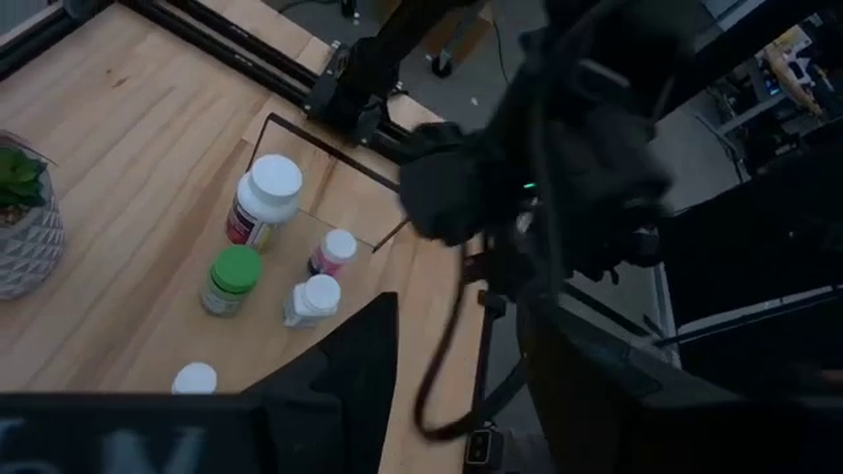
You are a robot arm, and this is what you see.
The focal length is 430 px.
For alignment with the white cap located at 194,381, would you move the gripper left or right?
Left.

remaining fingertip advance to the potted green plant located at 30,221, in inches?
9.6 inches.

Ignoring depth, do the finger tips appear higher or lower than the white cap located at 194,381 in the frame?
Higher.

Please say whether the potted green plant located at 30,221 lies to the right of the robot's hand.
No.

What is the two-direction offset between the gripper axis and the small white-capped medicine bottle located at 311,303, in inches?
Left 5.2 inches / down 6.4 inches.

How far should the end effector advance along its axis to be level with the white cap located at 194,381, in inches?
8.5 inches.

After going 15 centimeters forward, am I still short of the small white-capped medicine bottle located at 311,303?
Yes.

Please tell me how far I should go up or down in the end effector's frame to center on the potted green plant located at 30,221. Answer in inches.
Down 2.0 inches.

